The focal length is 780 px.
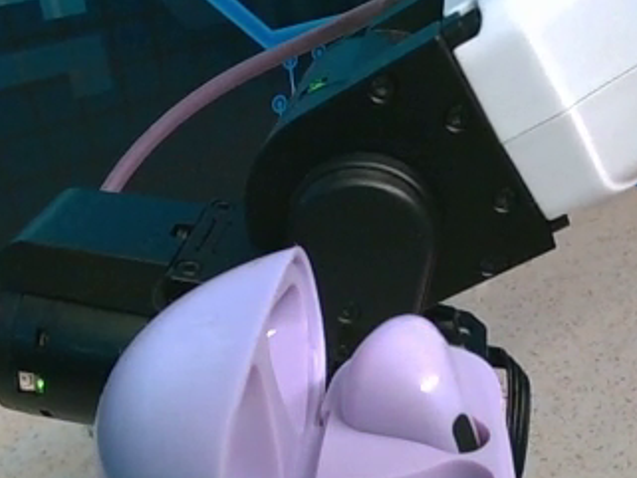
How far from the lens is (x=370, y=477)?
7.2cm

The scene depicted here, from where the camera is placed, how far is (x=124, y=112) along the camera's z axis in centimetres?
68.3

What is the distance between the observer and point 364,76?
0.549ft

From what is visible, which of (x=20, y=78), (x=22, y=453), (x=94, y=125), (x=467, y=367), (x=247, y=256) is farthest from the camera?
(x=94, y=125)

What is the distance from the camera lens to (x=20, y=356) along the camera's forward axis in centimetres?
22.4

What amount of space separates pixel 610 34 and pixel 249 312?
0.121 metres

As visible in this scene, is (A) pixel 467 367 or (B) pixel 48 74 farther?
(B) pixel 48 74

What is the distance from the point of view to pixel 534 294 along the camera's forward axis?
59.5cm

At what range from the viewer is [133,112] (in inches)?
27.09

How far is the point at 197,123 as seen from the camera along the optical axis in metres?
0.729

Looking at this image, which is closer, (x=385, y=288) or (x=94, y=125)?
(x=385, y=288)

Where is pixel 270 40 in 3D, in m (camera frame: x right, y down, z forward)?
(-0.043, -0.188, 0.755)

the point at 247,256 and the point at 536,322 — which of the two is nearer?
the point at 247,256

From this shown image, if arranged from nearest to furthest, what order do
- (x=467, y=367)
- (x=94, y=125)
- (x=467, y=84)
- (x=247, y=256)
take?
(x=467, y=367) < (x=467, y=84) < (x=247, y=256) < (x=94, y=125)

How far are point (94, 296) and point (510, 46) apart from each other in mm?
131

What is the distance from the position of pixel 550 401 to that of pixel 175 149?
0.409 m

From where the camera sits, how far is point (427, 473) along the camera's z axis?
0.238 ft

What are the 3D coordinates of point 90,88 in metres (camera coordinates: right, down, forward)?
(-0.184, -0.122, 0.659)

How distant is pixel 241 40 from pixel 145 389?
70.0 centimetres

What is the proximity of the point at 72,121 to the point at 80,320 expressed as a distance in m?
0.469

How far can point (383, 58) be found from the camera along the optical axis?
0.170 m

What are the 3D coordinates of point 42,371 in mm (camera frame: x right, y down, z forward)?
(-77, 38, 224)

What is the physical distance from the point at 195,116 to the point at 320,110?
57.2 cm
